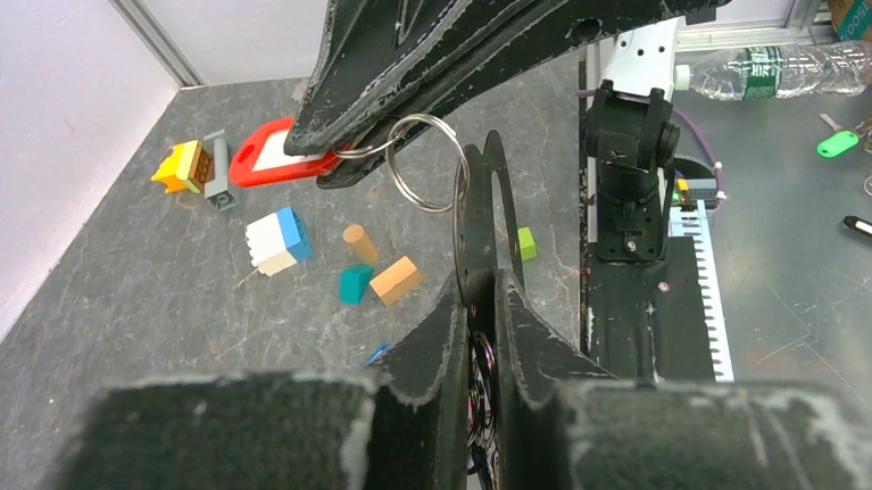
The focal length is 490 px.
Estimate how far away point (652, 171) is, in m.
0.505
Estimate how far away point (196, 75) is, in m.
0.894
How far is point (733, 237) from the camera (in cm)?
51.7
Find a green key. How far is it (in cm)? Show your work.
Pixel: (838, 143)
Edges: (819, 155), (855, 133)
Span in the image = √((855 - 819)² + (155 - 133)²) = 42 px
True span ≈ 5.0 cm
Distance = focal length · true span / span in the image = 490 · 5.0 / 42 = 58.3 cm
